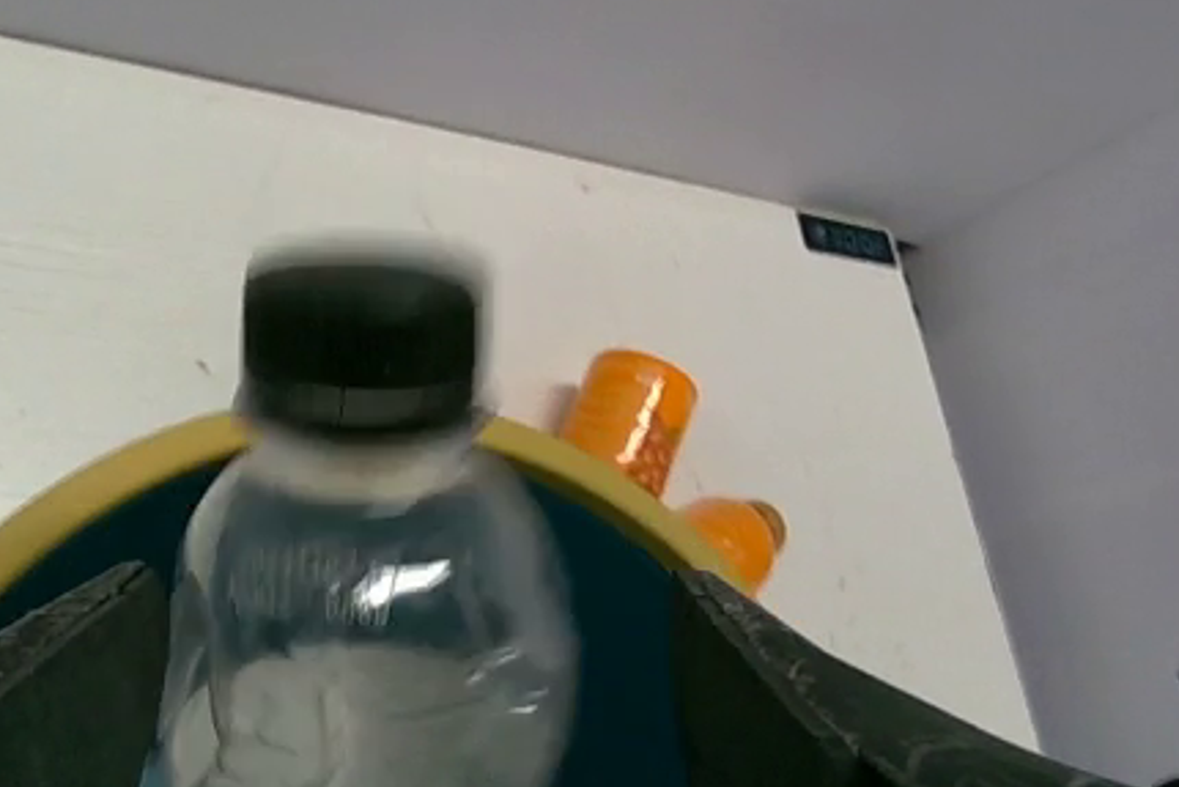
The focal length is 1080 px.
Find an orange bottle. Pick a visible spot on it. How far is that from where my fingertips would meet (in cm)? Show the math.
Where the fingertips would meet: pixel (412, 592), depth ≈ 14.9 cm
Orange bottle: pixel (626, 420), depth ≈ 57.4 cm
Forward = object depth - fingertip depth = 57.4 - 14.9 = 42.5 cm
Right of the fingertips ≈ 9.9 cm
Down from the fingertips ≈ -4.3 cm
Distance = √(forward² + right² + down²) = √(42.5² + 9.9² + (-4.3)²) = 43.8 cm
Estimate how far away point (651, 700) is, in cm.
30.2
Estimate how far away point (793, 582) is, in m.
0.69
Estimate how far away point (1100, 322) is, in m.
0.79
